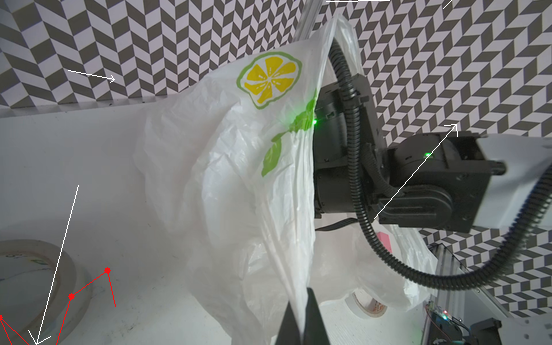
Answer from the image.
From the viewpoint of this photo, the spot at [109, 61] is 13.0 inches away.
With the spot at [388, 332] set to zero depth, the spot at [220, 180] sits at -9.7 inches.
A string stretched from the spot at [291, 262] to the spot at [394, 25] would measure 23.4 inches.
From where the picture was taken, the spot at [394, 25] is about 18.1 inches away.
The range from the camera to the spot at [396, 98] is 20.4 inches.
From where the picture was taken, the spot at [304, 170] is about 3.9 inches away.
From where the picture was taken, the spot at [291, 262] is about 3.3 inches away.
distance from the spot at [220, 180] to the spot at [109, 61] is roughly 15.6 inches
